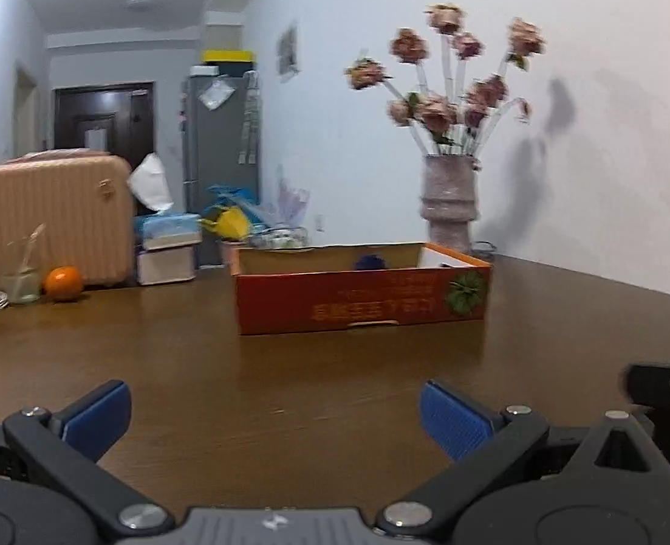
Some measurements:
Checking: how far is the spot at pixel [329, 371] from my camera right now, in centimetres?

41.8 cm

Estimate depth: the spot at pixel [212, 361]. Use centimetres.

43.9 cm

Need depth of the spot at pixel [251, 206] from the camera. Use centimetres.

288.5 cm

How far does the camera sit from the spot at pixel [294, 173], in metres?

2.663 m

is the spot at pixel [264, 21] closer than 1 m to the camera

no

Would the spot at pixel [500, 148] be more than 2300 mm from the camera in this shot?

no

